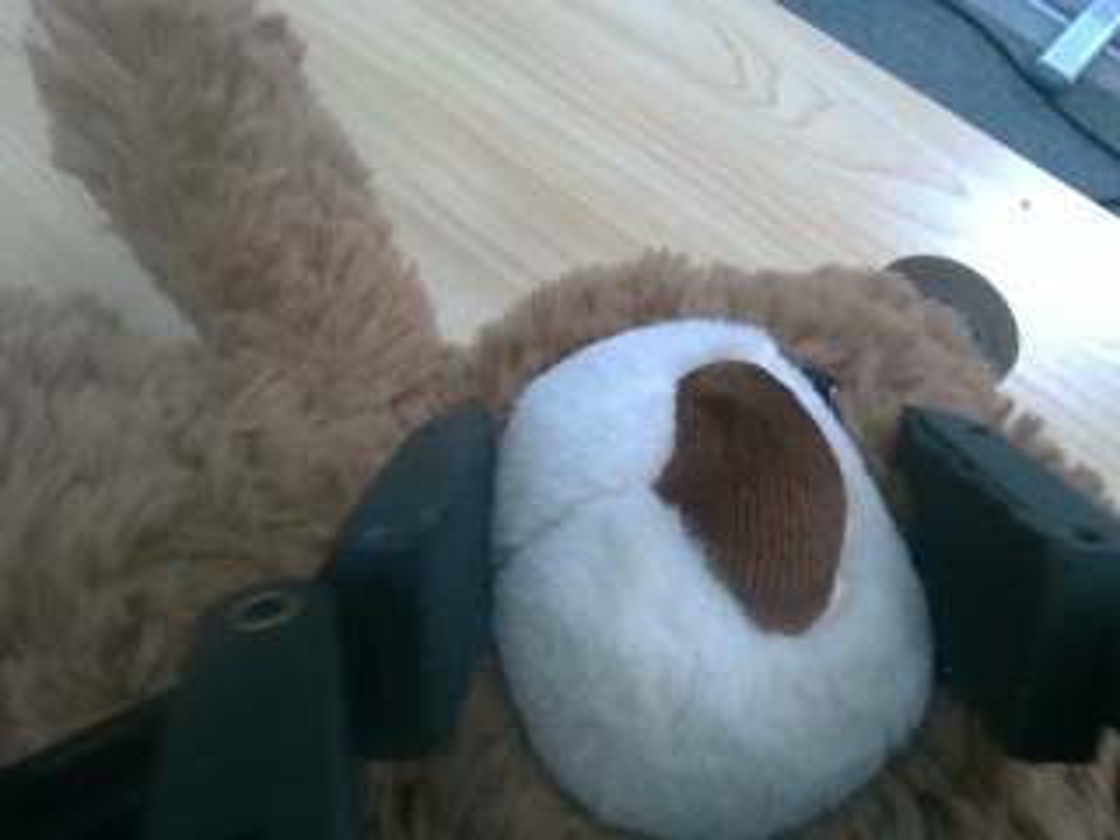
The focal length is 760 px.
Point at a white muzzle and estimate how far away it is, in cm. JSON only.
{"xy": [677, 631], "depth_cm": 8.2}
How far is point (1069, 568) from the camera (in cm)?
6.9
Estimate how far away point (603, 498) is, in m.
0.090
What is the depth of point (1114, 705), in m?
0.070
